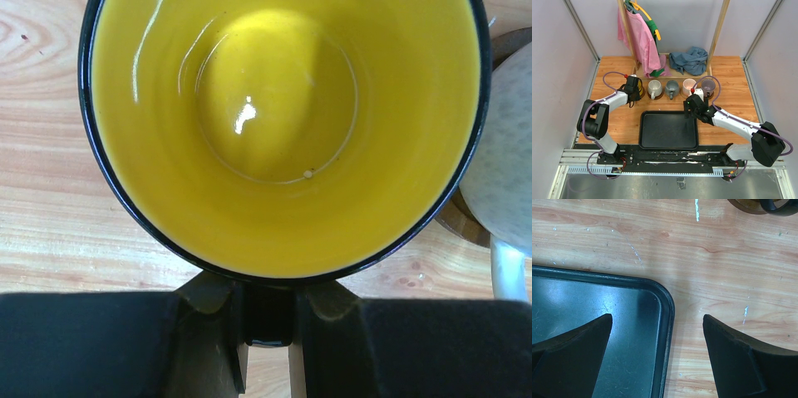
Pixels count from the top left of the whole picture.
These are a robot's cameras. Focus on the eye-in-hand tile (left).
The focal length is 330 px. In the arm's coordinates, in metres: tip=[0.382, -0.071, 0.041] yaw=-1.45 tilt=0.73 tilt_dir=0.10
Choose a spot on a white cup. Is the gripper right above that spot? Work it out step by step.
White cup: pixel (507, 149)
Going straight down, the gripper lands at: (269, 242)
Error right in the picture: about 0.081 m
Error up in the picture: about 0.044 m
Picture right, in the arm's axes = (cos(yaw), sin(yaw)) = (cos(-1.45), sin(-1.45)) = (0.121, -0.993)
Picture up, in the arm's axes = (-sin(yaw), cos(yaw)) = (0.993, 0.121)
Move = error right * picture right + error up * picture up = 0.081 * (0.121, -0.993) + 0.044 * (0.993, 0.121) = (0.053, -0.075) m
Target = tip + move = (0.382, -0.071) + (0.053, -0.075) = (0.435, -0.146) m
Length of the move = sqrt(0.053^2 + (-0.075)^2) = 0.092 m
Lined up (within 0.02 m)? 0.092 >= 0.02, so no
